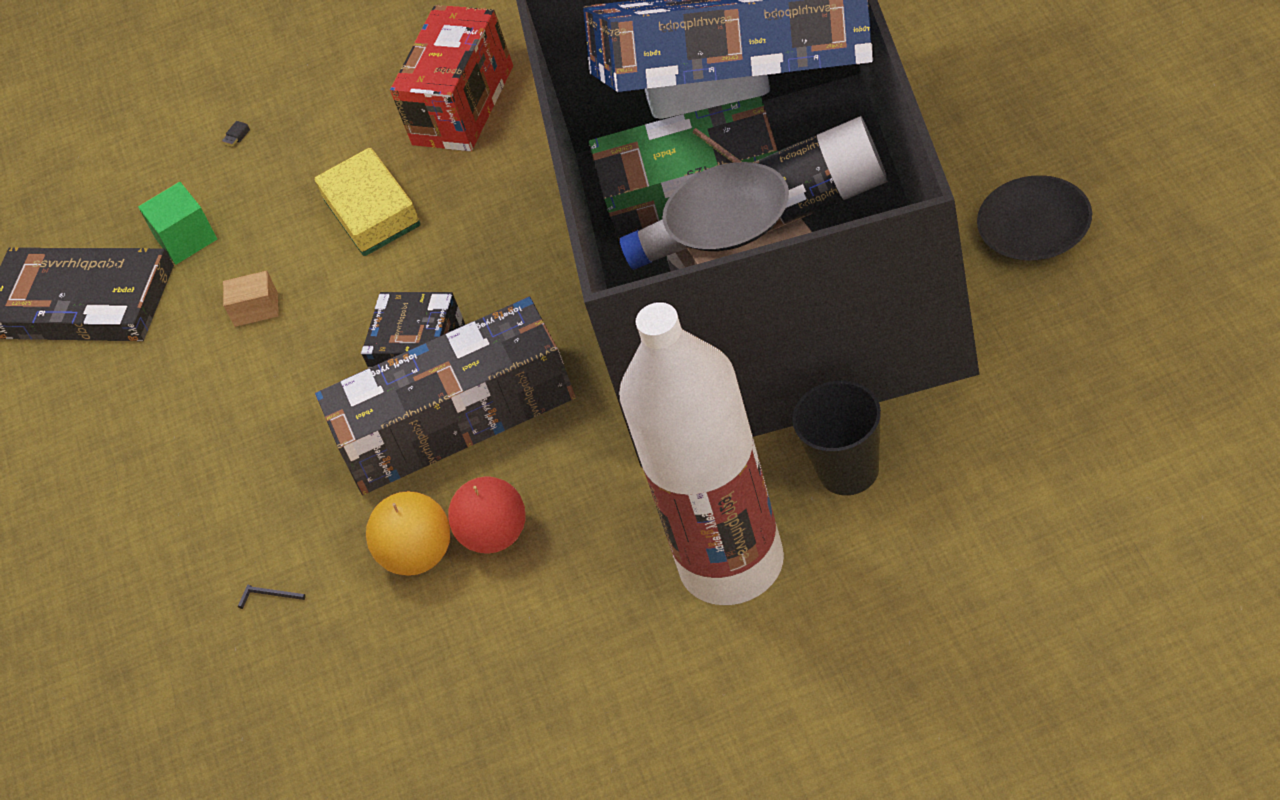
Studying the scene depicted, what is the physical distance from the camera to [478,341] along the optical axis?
6.573 feet

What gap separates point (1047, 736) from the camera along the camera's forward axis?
1.733m

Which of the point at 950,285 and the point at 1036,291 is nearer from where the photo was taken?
the point at 950,285

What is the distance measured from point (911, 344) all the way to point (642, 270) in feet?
1.005

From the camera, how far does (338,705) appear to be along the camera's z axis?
74.13 inches

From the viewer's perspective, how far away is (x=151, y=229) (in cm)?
224.8

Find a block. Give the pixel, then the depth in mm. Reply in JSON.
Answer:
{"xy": [177, 222], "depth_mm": 2212}

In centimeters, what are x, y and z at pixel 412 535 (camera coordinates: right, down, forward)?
(-18.8, 11.2, 190.3)

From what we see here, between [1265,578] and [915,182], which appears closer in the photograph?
[1265,578]

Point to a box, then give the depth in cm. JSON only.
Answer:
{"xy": [673, 158], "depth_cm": 206.4}

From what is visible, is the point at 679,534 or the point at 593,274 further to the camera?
the point at 593,274

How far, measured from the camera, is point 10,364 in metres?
2.205

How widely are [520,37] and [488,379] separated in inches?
20.21

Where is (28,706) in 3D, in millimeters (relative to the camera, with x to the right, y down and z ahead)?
(-518, 260, 1947)

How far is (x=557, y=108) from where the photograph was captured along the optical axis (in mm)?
2106

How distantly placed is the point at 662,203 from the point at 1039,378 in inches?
15.12

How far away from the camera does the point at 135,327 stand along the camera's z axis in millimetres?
2171

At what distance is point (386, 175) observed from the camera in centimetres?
221.2

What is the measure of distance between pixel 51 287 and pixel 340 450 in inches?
17.01
